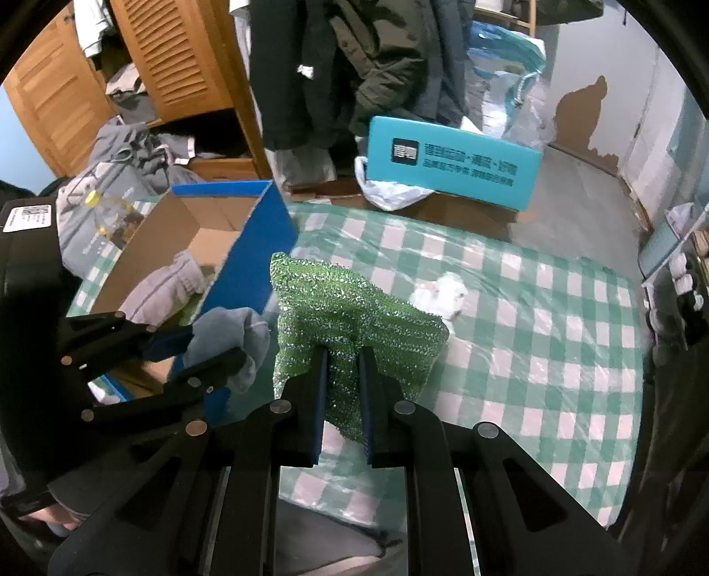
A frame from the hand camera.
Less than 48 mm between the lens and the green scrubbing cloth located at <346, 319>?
nope
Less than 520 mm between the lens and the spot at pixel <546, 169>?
nope
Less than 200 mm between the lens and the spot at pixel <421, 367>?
yep
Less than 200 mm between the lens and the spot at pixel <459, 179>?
nope
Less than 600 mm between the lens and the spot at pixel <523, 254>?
yep
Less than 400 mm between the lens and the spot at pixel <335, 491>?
yep
